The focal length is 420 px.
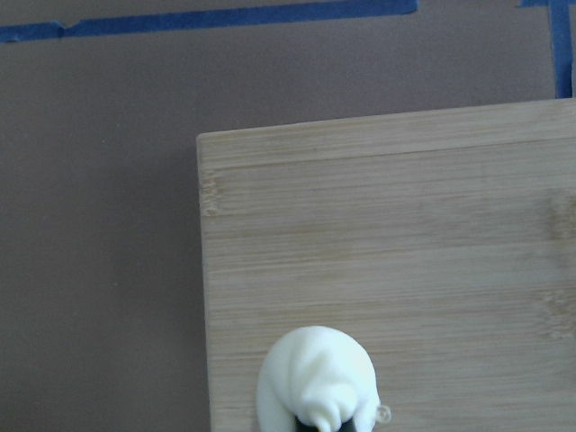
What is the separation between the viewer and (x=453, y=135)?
19.8 cm

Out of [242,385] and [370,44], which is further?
[370,44]

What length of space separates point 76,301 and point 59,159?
0.078 metres

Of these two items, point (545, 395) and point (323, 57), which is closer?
point (545, 395)

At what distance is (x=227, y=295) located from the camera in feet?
0.652

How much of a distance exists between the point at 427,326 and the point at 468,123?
97 mm

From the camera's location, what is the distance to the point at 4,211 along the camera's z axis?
229mm

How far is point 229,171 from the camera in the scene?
0.669 ft

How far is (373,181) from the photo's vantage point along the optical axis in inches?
7.80

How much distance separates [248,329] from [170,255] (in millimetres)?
60

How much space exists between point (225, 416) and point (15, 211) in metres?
0.158

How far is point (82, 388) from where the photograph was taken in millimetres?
218

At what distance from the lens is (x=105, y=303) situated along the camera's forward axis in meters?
0.221

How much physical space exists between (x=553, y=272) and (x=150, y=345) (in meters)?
0.199

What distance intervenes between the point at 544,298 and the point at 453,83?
0.115 meters

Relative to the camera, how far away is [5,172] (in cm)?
23.1

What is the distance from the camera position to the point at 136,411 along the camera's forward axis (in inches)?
8.45

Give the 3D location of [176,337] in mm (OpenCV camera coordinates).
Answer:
(-58, 64, 216)

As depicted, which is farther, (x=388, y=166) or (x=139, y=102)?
(x=139, y=102)

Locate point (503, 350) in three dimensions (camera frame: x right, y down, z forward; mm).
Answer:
(97, 61, 187)

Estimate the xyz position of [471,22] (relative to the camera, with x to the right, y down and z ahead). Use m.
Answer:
(0.096, -0.102, 0.220)
